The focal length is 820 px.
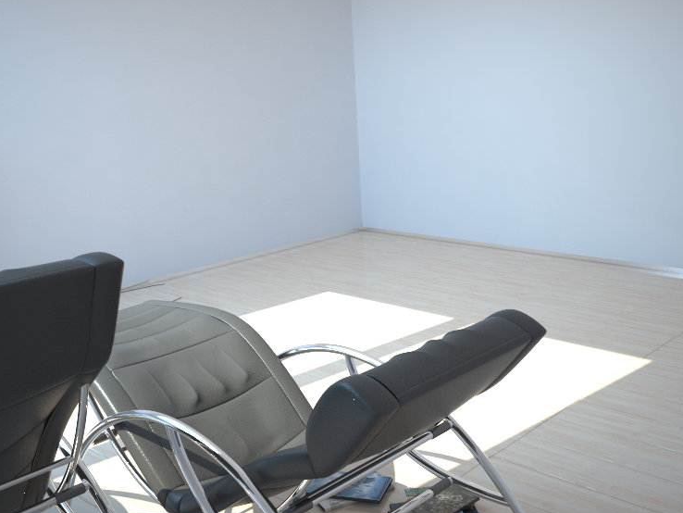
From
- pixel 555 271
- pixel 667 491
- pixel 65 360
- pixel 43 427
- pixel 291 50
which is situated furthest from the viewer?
pixel 291 50

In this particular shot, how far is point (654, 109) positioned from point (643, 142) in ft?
0.87

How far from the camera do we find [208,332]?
3.30m

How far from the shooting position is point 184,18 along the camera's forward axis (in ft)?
22.3

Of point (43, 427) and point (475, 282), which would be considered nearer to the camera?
point (43, 427)

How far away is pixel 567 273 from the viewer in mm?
6463

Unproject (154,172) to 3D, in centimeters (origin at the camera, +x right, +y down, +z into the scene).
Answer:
(-153, -69, 679)

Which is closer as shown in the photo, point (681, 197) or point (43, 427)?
point (43, 427)

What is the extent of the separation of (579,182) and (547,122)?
1.91 ft

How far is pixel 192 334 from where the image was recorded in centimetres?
328

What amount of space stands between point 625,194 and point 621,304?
125 centimetres

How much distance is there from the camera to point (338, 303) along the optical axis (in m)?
6.03

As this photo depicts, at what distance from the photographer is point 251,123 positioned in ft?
24.4

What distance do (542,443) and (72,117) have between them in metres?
4.33

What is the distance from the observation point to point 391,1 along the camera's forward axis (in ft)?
25.5

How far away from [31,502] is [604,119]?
527 centimetres

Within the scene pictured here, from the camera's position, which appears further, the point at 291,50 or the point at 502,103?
the point at 291,50

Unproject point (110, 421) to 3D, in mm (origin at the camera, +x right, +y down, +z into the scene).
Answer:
(-760, 544, 2771)

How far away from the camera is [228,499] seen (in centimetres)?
246

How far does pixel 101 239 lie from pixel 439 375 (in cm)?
498

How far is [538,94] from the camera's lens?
6844mm

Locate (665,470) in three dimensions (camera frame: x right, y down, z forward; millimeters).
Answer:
(1332, 880, 3343)

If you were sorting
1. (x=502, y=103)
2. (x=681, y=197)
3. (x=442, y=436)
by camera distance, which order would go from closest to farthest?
(x=442, y=436)
(x=681, y=197)
(x=502, y=103)
